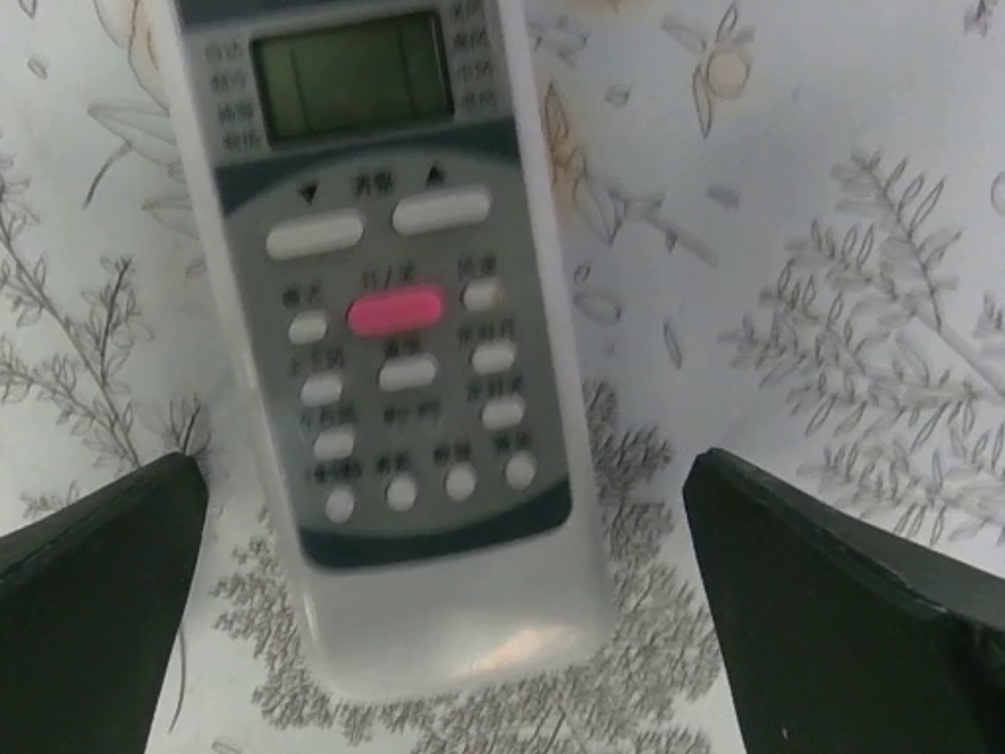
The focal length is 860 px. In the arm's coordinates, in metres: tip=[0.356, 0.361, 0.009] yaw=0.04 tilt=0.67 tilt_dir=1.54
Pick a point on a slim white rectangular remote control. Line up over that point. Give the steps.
Slim white rectangular remote control: at (332, 8)
Where the gripper would land: (443, 467)
Gap right in the image ≈ -0.016 m
Gap up in the image ≈ 0.073 m
Image right, in the arm's axes = (cos(yaw), sin(yaw)) = (cos(0.04), sin(0.04)) = (0.999, 0.040)
Image up, in the arm's axes = (-sin(yaw), cos(yaw)) = (-0.040, 0.999)
Move = gap right * image right + gap up * image up = -0.016 * (0.999, 0.040) + 0.073 * (-0.040, 0.999) = (-0.019, 0.072) m
New position = tip + move = (0.356, 0.361) + (-0.019, 0.072) = (0.337, 0.433) m
Distance to move = sqrt((-0.019)^2 + 0.072^2) = 0.074 m
Lined up before moving (within 0.02 m)? 0.074 >= 0.02, so no
